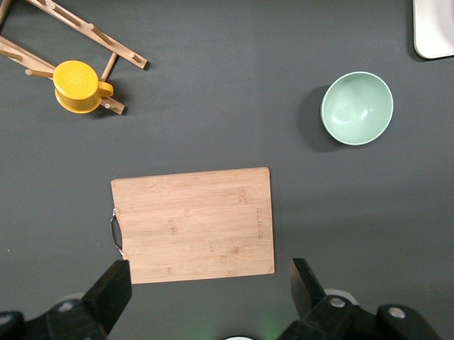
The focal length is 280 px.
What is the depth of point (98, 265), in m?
0.616
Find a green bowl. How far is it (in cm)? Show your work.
Position in the image: (357, 104)
Endpoints: (333, 83), (381, 132)
Apparent size = √((381 − 333)² + (132 − 83)²) = 69 px
True size ≈ 13.2 cm
Depth = focal length × true size / apparent size = 280 × 13.2 / 69 = 53.6 cm
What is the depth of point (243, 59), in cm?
54.5
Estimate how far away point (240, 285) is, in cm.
62.7
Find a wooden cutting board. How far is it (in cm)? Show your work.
Position in the image: (196, 226)
Endpoints: (121, 231), (271, 220)
Apparent size = √((271 − 121)² + (231 − 220)²) = 150 px
True size ≈ 32.4 cm
Depth = focal length × true size / apparent size = 280 × 32.4 / 150 = 60.5 cm
